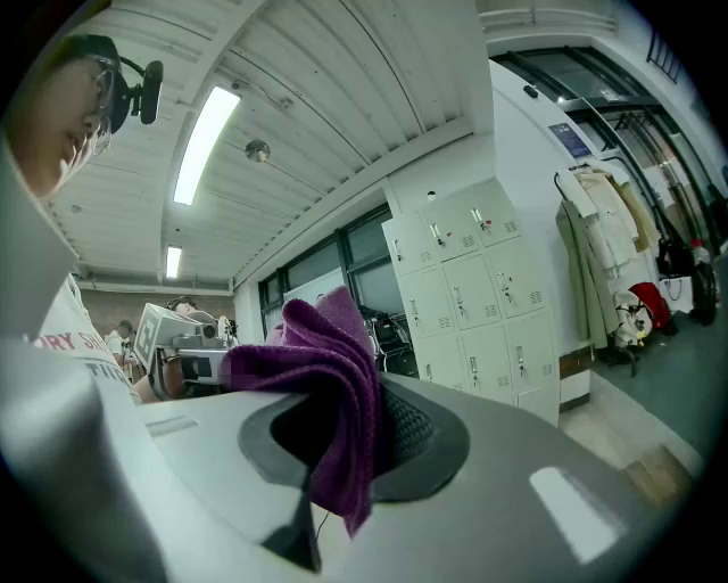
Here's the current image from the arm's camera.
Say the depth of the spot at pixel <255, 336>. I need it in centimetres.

353.0

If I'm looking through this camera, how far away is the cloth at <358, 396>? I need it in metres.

0.085

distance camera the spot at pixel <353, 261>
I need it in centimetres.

259.2

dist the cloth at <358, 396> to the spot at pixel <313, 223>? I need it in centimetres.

272.5

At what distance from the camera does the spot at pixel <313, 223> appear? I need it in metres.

2.490

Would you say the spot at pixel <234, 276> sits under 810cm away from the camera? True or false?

true

